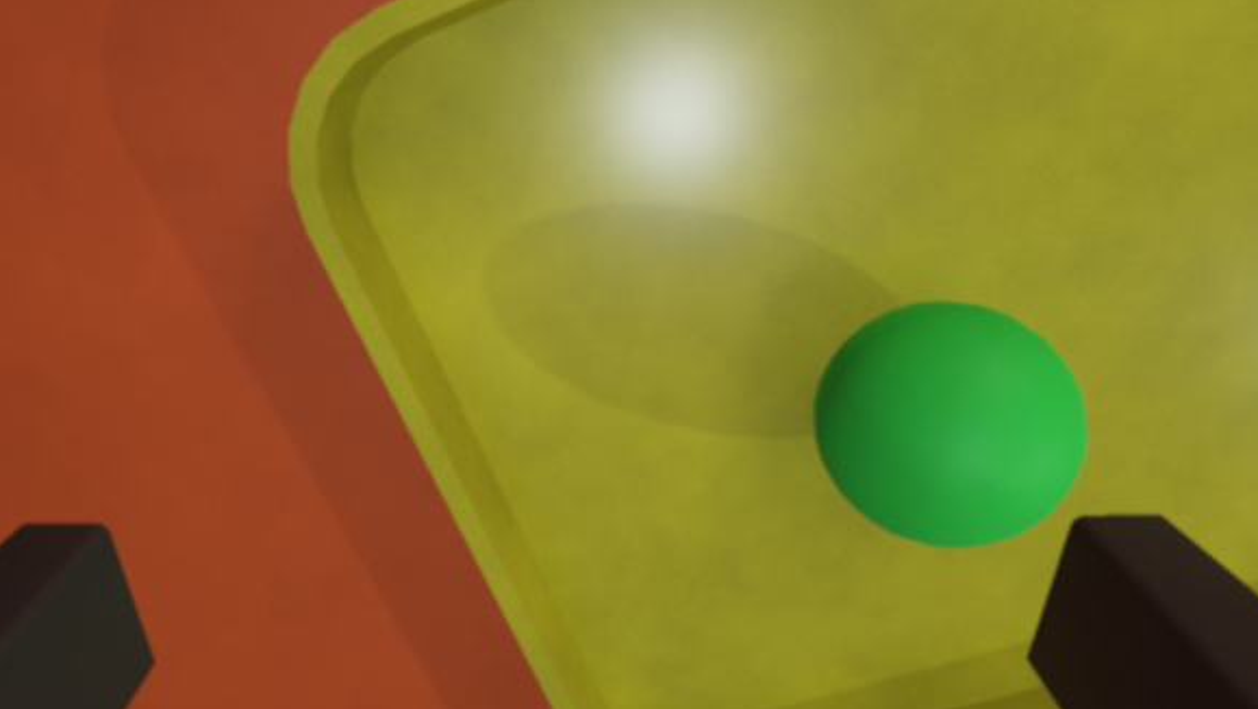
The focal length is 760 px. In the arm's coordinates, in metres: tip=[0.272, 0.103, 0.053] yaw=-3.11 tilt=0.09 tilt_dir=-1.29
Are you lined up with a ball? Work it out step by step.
Ball: at (950, 425)
Spot straight below the gripper: (592, 286)
Offset right in the picture ≈ 0.072 m
Offset up in the picture ≈ -0.014 m
Picture right, in the arm's axes = (cos(yaw), sin(yaw)) = (cos(-3.11), sin(-3.11)) = (-1.000, -0.032)
Picture up, in the arm's axes = (-sin(yaw), cos(yaw)) = (0.032, -1.000)
Move = offset right × picture right + offset up × picture up = 0.072 × (-1.000, -0.032) + (-0.014) × (0.032, -1.000) = (-0.072, 0.012) m
New position = tip + move = (0.272, 0.103) + (-0.072, 0.012) = (0.200, 0.115) m
Distance to move = √((-0.072)² + 0.012²) = 0.073 m
Lined up (within 0.02 m)? 0.073 ≥ 0.02, so no
